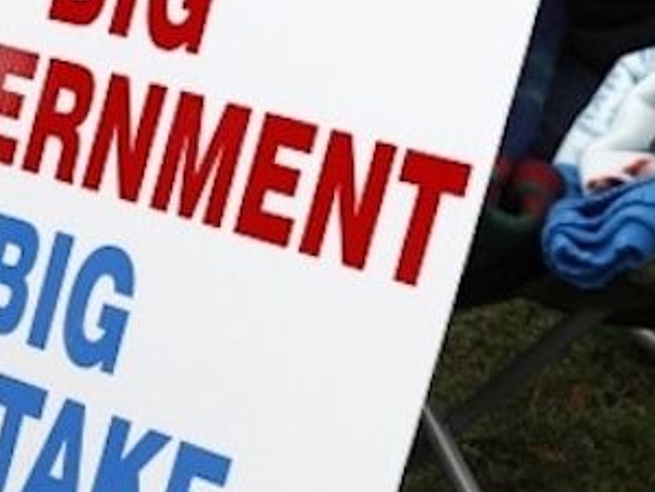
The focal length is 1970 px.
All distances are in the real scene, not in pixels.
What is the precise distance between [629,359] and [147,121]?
1298 mm

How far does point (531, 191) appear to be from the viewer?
1618 mm

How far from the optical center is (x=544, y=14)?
178 cm

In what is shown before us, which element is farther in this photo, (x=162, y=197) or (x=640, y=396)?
(x=640, y=396)

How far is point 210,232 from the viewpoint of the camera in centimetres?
159

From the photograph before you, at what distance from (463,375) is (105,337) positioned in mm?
1162

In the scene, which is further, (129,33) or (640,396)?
(640,396)

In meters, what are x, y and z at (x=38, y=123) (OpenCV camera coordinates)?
(-0.25, -0.11, 1.70)

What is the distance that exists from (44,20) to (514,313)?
1.30 m

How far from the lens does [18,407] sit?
5.48 ft

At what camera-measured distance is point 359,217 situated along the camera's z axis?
1.51 metres

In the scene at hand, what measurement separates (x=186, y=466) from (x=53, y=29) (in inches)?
15.9

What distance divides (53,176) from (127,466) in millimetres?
261

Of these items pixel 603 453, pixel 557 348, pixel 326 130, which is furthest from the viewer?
pixel 603 453

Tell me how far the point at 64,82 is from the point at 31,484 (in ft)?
1.12

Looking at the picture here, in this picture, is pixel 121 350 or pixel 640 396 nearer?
pixel 121 350

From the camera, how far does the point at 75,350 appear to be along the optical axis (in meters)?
1.65

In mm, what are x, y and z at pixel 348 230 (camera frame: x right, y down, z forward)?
(16, -12, 1517)

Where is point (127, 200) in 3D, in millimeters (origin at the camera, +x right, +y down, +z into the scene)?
(-166, -38, 1641)

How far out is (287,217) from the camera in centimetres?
155

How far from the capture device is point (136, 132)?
1.64m

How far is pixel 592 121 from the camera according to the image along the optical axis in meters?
1.66

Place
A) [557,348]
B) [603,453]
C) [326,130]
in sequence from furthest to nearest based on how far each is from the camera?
[603,453], [557,348], [326,130]
